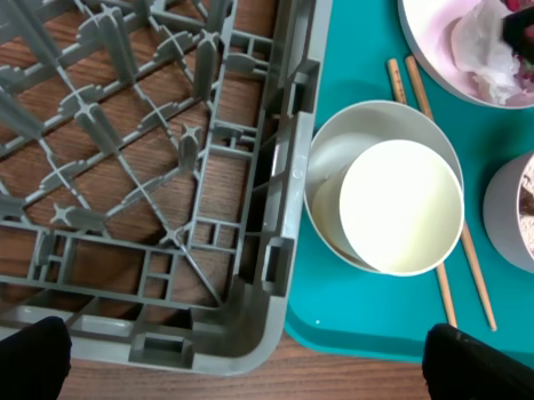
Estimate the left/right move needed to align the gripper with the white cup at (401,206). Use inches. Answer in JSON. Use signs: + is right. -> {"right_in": 3.5}
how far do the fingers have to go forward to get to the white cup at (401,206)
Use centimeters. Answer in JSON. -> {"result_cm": 12.0}
